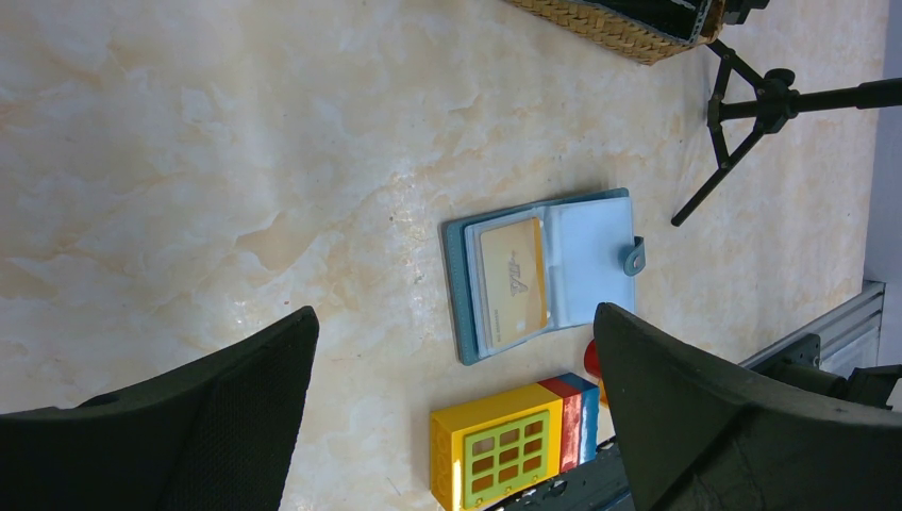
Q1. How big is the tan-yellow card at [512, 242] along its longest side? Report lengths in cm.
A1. 8.4

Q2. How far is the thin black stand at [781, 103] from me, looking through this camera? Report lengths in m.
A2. 0.366

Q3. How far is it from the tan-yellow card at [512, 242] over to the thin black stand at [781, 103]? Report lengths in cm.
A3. 25.3

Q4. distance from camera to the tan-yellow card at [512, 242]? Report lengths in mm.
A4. 324

